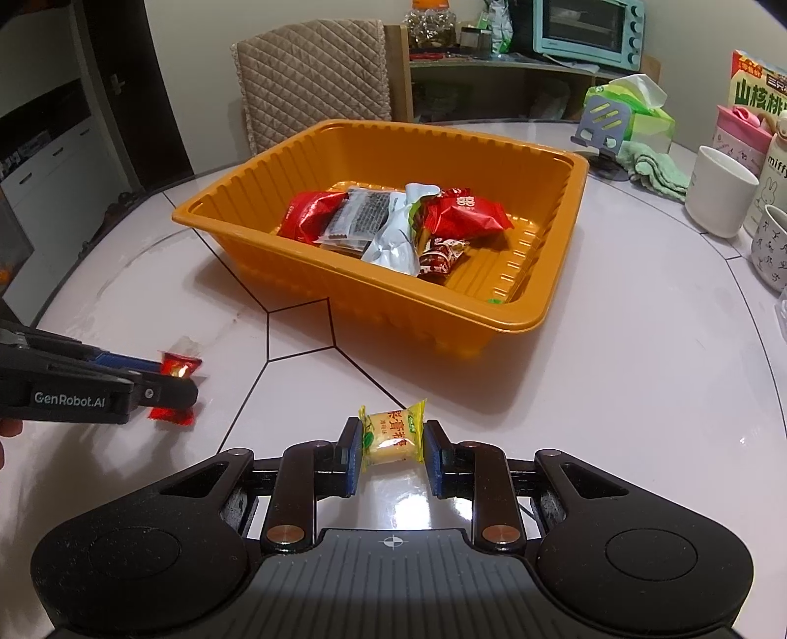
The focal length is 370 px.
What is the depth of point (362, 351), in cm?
22.6
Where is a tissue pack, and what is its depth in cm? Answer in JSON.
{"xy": [635, 103], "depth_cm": 36.2}
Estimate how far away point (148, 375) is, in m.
0.157
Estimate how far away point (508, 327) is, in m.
0.143
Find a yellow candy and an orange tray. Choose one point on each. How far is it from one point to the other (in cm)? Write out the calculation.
Yellow candy: pixel (392, 435), depth ≈ 14.4 cm
Orange tray: pixel (492, 320), depth ≈ 14.4 cm
Offset in the image plane ≈ 6.1 cm
Depth offset = 14.4 − 14.4 = 0.0 cm
Total distance = √(offset in the image plane² + depth offset²) = √(6.1² + 0.0²) = 6.1 cm
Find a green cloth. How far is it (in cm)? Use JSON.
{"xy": [654, 170], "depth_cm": 32.6}
